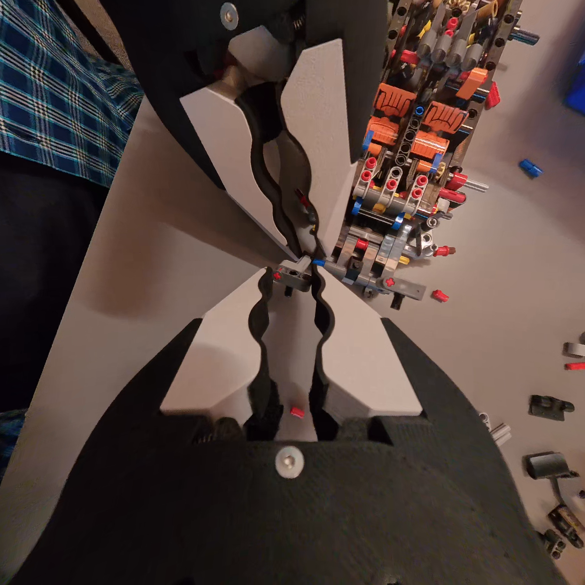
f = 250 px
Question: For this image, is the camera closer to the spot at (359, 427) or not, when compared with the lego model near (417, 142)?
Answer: yes

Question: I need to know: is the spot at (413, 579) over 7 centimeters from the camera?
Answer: no

